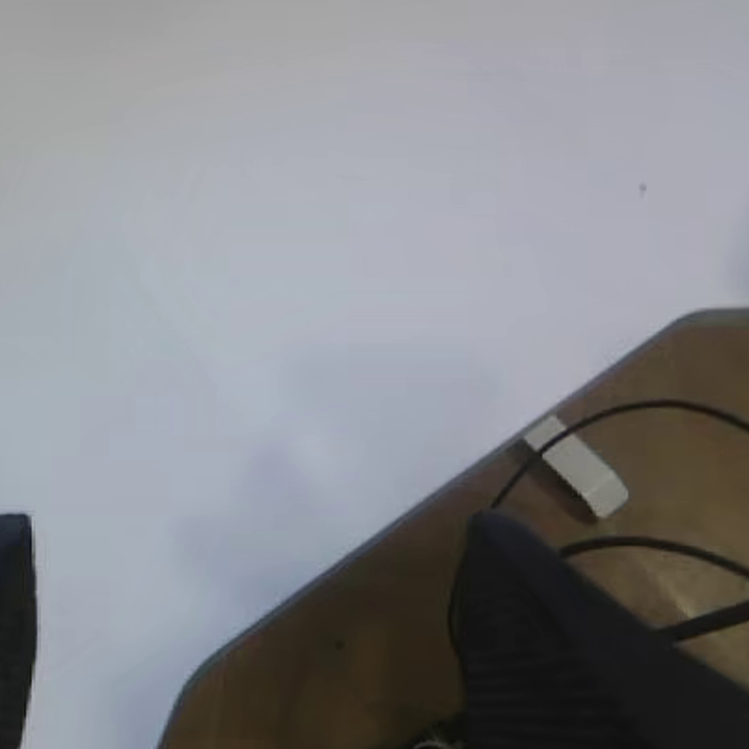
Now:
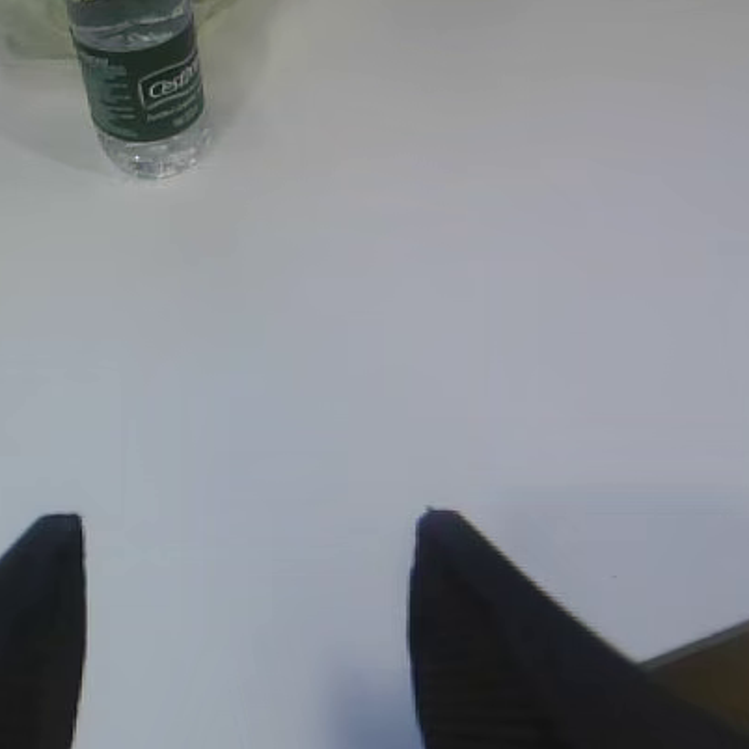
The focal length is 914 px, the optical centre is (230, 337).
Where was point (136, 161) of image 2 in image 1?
out of view
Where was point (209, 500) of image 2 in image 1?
out of view
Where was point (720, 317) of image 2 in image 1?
[357, 272]
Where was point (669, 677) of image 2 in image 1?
[348, 576]
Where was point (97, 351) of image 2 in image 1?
out of view
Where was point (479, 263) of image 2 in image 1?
[162, 254]
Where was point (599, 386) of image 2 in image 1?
[272, 348]
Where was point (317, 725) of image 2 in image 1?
[80, 692]
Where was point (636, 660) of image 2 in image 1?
[323, 569]
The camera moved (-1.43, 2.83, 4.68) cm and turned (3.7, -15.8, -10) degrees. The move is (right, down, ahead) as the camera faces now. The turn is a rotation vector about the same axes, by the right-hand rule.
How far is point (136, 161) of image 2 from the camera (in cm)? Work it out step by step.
Same point in image 1: out of view, so can't triangulate
Depth ≈ 47.7 cm
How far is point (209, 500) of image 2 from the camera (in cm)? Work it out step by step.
Same point in image 1: out of view, so can't triangulate
Depth ≈ 36.7 cm
